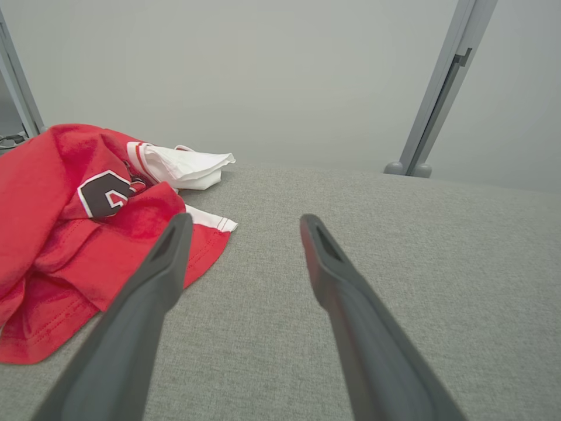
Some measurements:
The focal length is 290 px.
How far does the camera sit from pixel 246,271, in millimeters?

263

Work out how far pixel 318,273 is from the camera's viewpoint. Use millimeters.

83

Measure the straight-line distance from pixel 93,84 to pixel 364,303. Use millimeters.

825

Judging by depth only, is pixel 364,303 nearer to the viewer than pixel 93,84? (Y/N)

Y

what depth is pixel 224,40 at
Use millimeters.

569

